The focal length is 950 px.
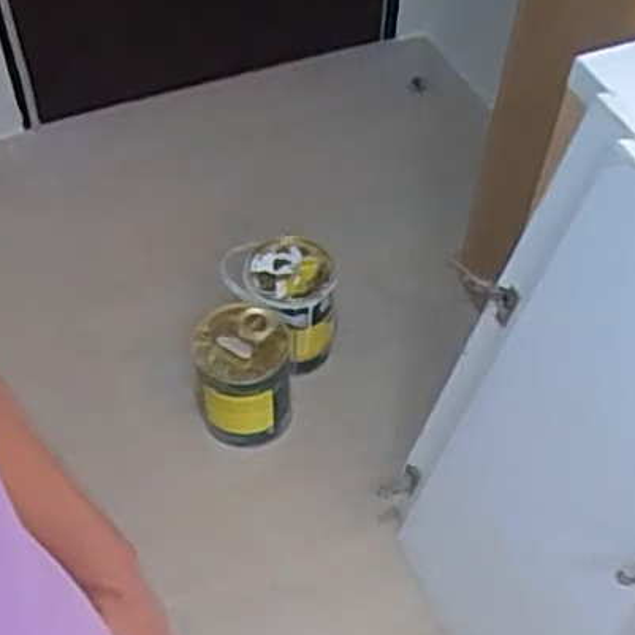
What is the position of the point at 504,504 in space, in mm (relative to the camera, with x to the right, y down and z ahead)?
(251, 251, 1291)

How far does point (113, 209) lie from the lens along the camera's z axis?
6.217 ft

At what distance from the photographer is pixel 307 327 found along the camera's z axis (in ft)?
5.094

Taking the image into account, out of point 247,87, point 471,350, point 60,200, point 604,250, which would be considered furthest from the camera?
point 247,87

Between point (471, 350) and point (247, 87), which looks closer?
point (471, 350)

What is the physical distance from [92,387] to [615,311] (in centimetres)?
95.6

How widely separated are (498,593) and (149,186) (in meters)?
1.085

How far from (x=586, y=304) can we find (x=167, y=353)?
86.0 centimetres

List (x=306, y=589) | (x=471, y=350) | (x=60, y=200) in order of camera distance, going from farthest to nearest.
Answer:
(x=60, y=200) → (x=306, y=589) → (x=471, y=350)

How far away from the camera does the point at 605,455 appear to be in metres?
1.131

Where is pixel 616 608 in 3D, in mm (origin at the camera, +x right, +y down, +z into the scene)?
(343, 334, 1106)

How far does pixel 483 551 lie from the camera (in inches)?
52.27

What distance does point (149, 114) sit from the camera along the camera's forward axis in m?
2.002

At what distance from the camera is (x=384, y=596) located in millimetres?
1475

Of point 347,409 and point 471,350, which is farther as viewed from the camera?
point 347,409

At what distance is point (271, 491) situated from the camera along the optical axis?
1567 millimetres

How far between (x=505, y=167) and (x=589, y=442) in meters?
0.968

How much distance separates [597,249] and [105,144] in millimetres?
1175

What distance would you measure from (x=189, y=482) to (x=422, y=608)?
428 millimetres

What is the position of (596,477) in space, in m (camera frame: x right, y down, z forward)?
(0.332, 0.190, 1.146)

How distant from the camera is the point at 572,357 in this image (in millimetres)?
1155

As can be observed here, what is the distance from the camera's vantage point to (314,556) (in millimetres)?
1513

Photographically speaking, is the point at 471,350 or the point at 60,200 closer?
the point at 471,350
